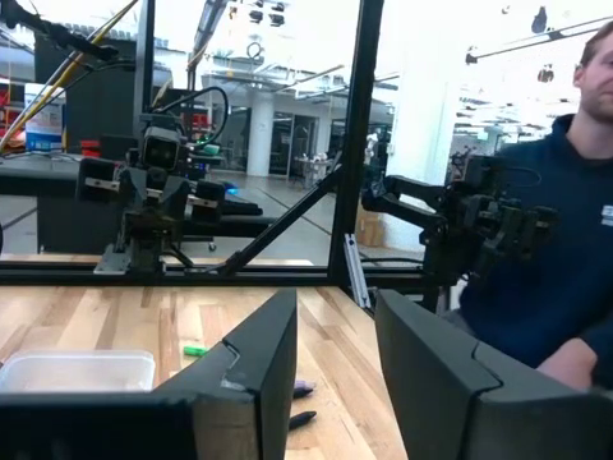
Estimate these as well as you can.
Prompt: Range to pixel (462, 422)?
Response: Looking through the camera, pixel (462, 422) is about 6 centimeters away.

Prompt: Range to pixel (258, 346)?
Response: Looking through the camera, pixel (258, 346) is about 7 centimeters away.

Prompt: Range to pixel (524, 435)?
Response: Looking through the camera, pixel (524, 435) is about 5 centimeters away.

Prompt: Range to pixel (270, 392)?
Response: Looking through the camera, pixel (270, 392) is about 6 centimeters away.

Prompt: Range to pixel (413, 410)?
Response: Looking through the camera, pixel (413, 410) is about 8 centimeters away.

